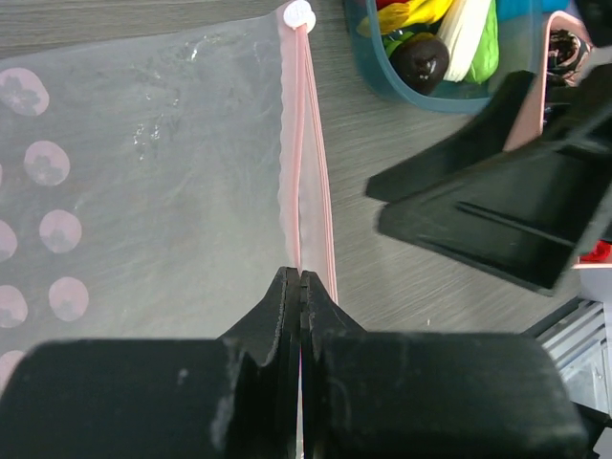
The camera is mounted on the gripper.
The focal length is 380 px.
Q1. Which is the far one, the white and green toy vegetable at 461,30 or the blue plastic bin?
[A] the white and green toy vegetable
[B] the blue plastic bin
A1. B

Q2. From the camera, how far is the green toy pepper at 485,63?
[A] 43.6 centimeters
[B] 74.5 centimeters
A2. A

